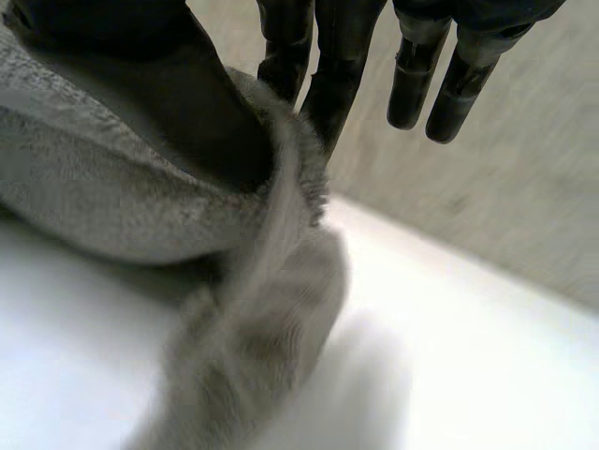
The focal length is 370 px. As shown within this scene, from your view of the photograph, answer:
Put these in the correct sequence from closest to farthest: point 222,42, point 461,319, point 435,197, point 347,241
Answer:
point 461,319 < point 347,241 < point 435,197 < point 222,42

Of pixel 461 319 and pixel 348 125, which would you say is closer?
pixel 461 319

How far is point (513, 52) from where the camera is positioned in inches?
21.16

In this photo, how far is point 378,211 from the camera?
0.67 meters

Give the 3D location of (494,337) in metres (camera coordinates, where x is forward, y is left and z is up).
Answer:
(0.362, -0.197, -0.115)

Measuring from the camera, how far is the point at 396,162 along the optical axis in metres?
0.64

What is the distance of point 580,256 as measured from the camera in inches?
20.98

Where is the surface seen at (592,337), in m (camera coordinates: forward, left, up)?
(0.460, -0.374, -0.145)

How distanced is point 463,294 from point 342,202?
279 mm

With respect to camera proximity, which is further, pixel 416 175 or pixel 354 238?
pixel 416 175

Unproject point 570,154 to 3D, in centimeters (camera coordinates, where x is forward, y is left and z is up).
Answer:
(52.2, -39.2, 9.7)

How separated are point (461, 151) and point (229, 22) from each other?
53.4cm

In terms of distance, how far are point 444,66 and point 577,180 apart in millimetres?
260

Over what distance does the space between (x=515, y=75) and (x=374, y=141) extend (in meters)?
0.23

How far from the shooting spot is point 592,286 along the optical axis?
1.741 feet

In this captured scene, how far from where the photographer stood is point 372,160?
661 millimetres

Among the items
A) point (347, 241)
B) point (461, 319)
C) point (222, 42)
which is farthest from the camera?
point (222, 42)

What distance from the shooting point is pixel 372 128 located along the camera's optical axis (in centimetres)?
65.4

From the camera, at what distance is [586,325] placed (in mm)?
488

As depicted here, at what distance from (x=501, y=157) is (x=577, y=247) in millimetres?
170

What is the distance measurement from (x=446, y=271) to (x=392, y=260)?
0.298 feet

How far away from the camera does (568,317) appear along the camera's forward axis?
49.8 centimetres
